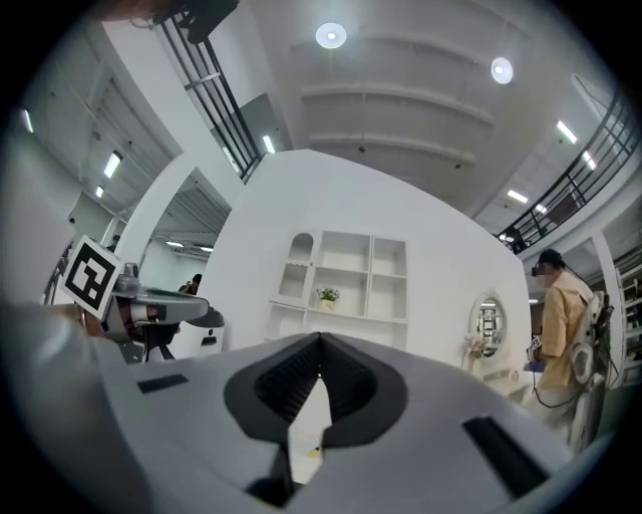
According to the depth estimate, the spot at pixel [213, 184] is 1.54 metres from the camera.
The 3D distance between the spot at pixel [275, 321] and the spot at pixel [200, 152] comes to 2.00 metres.
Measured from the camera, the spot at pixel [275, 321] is 1.12 metres away.
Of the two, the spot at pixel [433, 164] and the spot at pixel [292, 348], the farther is the spot at pixel [433, 164].
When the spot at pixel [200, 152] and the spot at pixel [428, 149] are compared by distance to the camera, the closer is the spot at pixel [200, 152].
